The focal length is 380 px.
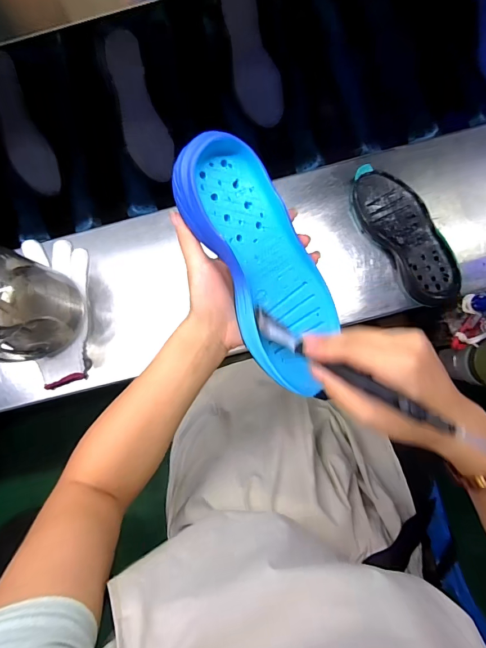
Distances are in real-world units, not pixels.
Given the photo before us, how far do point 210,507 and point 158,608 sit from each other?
0.198m

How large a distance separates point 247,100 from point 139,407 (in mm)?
517

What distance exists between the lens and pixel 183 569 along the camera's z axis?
0.794 ft

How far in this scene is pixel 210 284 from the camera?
317 millimetres

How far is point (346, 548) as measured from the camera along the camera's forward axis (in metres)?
0.367

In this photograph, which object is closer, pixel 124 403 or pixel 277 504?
pixel 124 403

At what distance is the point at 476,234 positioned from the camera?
0.541 meters

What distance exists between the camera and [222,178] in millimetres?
313

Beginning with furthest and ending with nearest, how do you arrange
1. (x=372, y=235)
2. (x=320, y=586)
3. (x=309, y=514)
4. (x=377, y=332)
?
(x=372, y=235)
(x=309, y=514)
(x=377, y=332)
(x=320, y=586)

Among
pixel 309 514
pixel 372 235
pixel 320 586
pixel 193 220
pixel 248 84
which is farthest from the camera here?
pixel 248 84

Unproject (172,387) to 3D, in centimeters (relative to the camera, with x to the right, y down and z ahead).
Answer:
(-6.2, 5.6, 33.2)

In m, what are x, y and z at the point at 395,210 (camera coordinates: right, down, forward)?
(0.216, -0.161, 0.535)

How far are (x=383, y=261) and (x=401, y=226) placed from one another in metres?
0.054

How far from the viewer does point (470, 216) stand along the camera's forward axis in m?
0.544

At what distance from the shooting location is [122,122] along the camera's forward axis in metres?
0.582

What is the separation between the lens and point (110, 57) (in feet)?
1.829

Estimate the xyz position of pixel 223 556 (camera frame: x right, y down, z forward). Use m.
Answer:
(-0.013, 0.155, 0.253)

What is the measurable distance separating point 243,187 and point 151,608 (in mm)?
301

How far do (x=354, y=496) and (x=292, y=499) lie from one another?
7.2 centimetres

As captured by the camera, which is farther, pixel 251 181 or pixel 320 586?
pixel 251 181

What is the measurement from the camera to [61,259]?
556mm

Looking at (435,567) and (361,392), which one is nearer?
(361,392)
